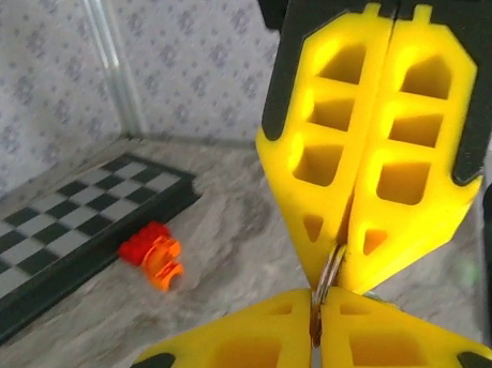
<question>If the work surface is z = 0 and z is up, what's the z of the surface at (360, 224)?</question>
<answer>About 323 millimeters</answer>
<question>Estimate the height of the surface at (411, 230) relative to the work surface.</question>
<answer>About 322 millimeters</answer>
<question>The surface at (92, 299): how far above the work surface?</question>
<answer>About 0 millimeters</answer>
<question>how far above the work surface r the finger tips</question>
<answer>About 305 millimeters</answer>
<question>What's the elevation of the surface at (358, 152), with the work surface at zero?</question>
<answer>About 335 millimeters</answer>
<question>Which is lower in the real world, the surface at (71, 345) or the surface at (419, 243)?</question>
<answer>The surface at (71, 345)</answer>
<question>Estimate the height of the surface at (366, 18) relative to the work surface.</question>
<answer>About 360 millimeters</answer>
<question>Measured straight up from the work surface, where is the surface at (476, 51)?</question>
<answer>About 354 millimeters</answer>
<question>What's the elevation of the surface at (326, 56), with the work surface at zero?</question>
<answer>About 352 millimeters</answer>
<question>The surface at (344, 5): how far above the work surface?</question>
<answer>About 362 millimeters</answer>
